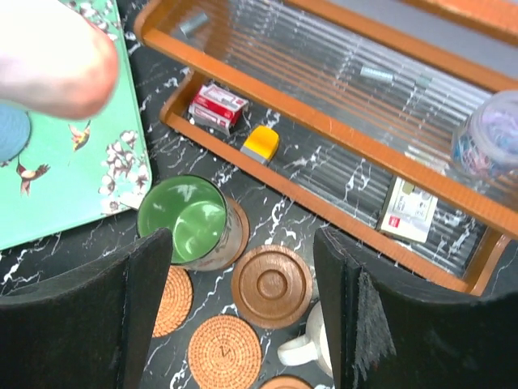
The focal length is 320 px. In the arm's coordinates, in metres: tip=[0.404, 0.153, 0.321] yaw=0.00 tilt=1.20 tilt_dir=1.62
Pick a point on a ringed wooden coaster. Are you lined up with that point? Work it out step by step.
Ringed wooden coaster: pixel (225, 354)
Spot straight below the gripper: (275, 276)
Error right in the picture: about -0.067 m
Error up in the picture: about -0.097 m
Picture right, in the arm's axes = (cos(yaw), sin(yaw)) = (cos(0.00), sin(0.00)) = (1.000, 0.000)
Picture up, in the arm's axes = (-sin(yaw), cos(yaw)) = (0.000, 1.000)
Move = error right * picture right + error up * picture up = -0.067 * (1.000, 0.000) + (-0.097) * (0.000, 1.000) = (-0.067, -0.097) m
New position = tip + move = (0.404, 0.153) + (-0.067, -0.097) = (0.337, 0.056) m
Length of the move = sqrt((-0.067)^2 + (-0.097)^2) = 0.118 m
Lined up (within 0.02 m)? 0.118 >= 0.02, so no
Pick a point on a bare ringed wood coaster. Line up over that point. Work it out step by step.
Bare ringed wood coaster: pixel (272, 281)
Spot straight below the gripper: (275, 276)
Error right in the picture: about -0.004 m
Error up in the picture: about -0.006 m
Picture right, in the arm's axes = (cos(yaw), sin(yaw)) = (cos(0.00), sin(0.00)) = (1.000, 0.000)
Picture up, in the arm's axes = (-sin(yaw), cos(yaw)) = (0.000, 1.000)
Move = error right * picture right + error up * picture up = -0.004 * (1.000, 0.000) + (-0.006) * (0.000, 1.000) = (-0.004, -0.006) m
New position = tip + move = (0.404, 0.153) + (-0.004, -0.006) = (0.400, 0.147) m
Length of the move = sqrt((-0.004)^2 + (-0.006)^2) = 0.007 m
Already lined up (within 0.02 m)? 0.007 < 0.02, so yes
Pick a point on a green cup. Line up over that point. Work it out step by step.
Green cup: pixel (186, 204)
Spot straight below the gripper: (275, 276)
Error right in the picture: about -0.118 m
Error up in the picture: about 0.096 m
Picture right, in the arm's axes = (cos(yaw), sin(yaw)) = (cos(0.00), sin(0.00)) = (1.000, 0.000)
Picture up, in the arm's axes = (-sin(yaw), cos(yaw)) = (0.000, 1.000)
Move = error right * picture right + error up * picture up = -0.118 * (1.000, 0.000) + 0.096 * (0.000, 1.000) = (-0.118, 0.096) m
New position = tip + move = (0.404, 0.153) + (-0.118, 0.096) = (0.286, 0.249) m
Length of the move = sqrt((-0.118)^2 + 0.096^2) = 0.152 m
Already lined up (within 0.02 m)? 0.152 >= 0.02, so no
